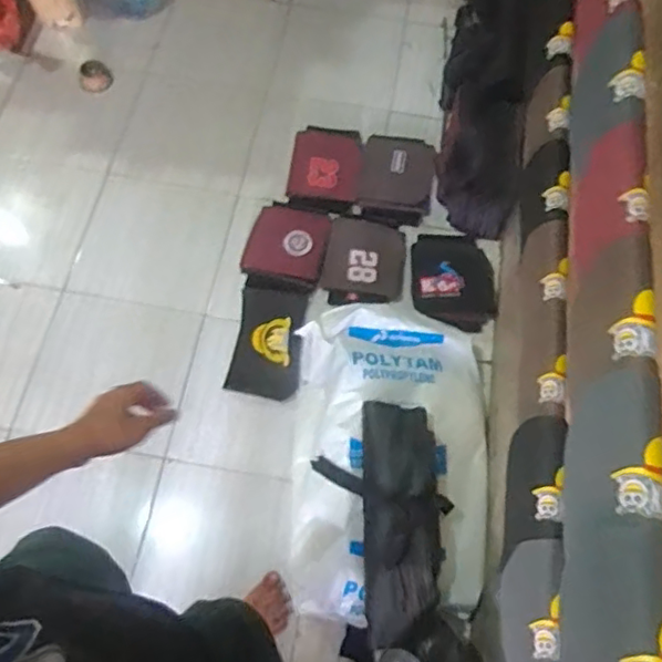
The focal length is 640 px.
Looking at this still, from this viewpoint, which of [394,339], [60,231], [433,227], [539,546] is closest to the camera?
[539,546]

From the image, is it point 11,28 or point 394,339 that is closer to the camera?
point 394,339

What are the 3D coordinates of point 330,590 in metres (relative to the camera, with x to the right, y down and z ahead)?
(-0.001, 0.582, 1.446)

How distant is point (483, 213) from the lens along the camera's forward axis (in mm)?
1839

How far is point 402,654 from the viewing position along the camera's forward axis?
1.24 m

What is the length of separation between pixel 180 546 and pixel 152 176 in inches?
43.06

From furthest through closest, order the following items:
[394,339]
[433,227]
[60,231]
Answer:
[60,231] → [433,227] → [394,339]

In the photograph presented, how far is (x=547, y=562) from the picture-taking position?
78.9 cm

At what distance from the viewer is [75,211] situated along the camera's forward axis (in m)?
2.09

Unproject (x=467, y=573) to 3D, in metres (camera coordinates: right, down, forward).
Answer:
(0.302, 0.537, 1.424)

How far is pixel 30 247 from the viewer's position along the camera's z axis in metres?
2.07

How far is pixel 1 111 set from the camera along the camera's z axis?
210.7 centimetres

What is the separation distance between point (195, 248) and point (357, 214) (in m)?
0.49

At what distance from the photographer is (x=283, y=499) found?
5.215 ft

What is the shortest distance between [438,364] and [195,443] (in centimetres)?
65.3

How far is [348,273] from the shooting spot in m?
1.78

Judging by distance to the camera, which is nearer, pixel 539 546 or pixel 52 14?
pixel 539 546

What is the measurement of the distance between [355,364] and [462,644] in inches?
25.97

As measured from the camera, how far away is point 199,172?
6.554ft

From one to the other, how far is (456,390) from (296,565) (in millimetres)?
566

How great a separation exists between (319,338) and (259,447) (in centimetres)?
32.2

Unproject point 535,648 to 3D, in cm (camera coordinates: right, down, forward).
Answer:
(23.9, 37.1, 75.5)

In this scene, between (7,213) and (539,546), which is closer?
(539,546)
